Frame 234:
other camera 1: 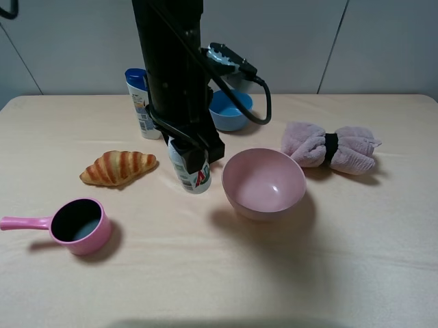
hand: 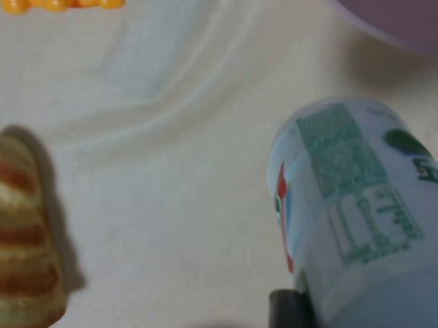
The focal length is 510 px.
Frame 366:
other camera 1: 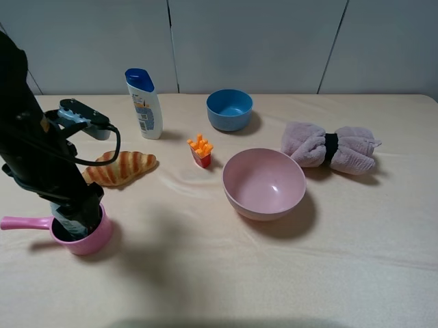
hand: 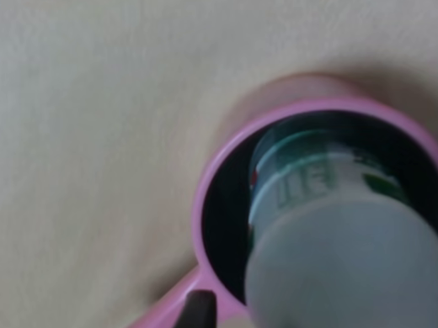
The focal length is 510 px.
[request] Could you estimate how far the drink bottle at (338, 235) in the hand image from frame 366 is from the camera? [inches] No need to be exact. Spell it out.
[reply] Four inches
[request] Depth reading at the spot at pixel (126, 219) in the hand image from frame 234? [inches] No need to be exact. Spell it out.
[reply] Eleven inches
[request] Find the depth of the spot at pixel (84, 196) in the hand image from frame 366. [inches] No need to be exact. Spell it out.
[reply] Nine inches
